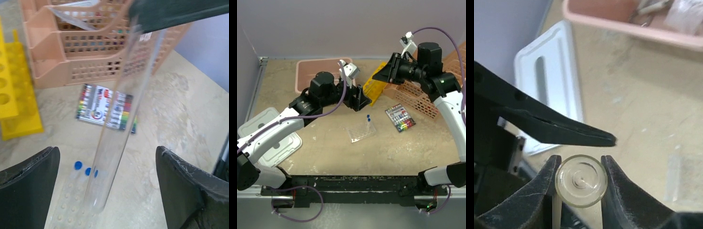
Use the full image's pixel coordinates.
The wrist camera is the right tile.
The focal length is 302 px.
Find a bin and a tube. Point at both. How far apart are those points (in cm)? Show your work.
Bin: at (673, 16), depth ≈ 49.2 cm
Tube: at (581, 180), depth ≈ 11.4 cm
Gap in the image plane ≈ 25.1 cm
Depth gap = 49.2 - 11.4 = 37.8 cm
Total distance = √(gap in the image plane² + depth gap²) = √(25.1² + 37.8²) = 45.4 cm
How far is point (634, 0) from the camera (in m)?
0.568
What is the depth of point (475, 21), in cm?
73.3
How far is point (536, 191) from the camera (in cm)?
9.5
